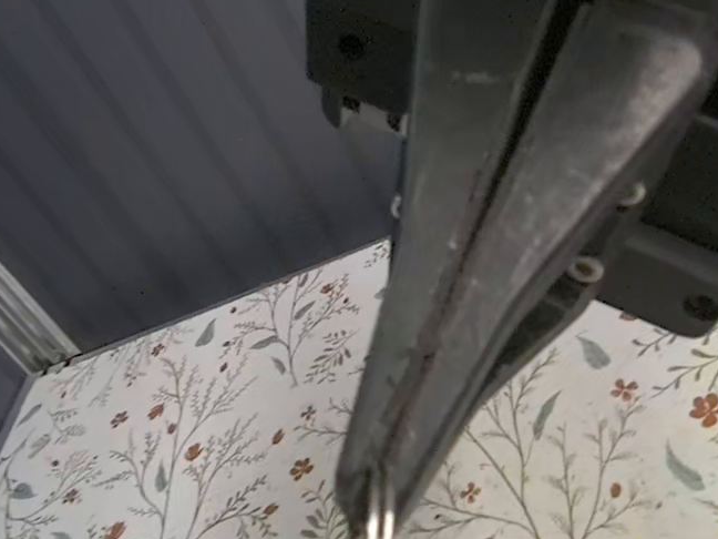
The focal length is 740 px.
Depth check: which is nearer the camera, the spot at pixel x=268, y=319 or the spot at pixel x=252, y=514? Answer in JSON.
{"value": "spot at pixel x=252, y=514"}

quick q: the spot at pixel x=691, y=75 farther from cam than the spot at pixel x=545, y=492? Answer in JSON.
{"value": false}

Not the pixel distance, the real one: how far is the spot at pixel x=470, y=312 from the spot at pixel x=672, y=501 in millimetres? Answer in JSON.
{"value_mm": 311}

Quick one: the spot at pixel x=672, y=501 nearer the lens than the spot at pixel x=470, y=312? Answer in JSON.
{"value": false}

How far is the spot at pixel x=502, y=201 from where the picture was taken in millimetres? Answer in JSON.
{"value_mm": 106}

